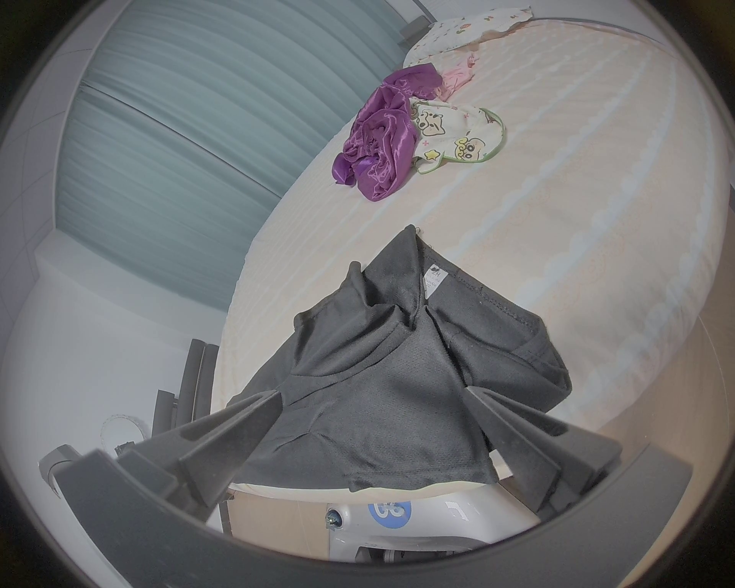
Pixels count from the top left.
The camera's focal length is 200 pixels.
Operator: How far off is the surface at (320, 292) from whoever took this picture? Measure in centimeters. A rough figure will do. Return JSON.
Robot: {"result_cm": 31}
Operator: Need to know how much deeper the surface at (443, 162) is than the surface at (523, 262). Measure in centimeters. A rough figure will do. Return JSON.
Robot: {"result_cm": 10}
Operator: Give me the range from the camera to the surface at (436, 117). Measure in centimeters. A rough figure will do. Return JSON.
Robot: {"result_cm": 21}
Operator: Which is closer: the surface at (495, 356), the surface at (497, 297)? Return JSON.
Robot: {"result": "surface at (495, 356)"}
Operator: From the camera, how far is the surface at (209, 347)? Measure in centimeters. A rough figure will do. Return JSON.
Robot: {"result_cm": 170}
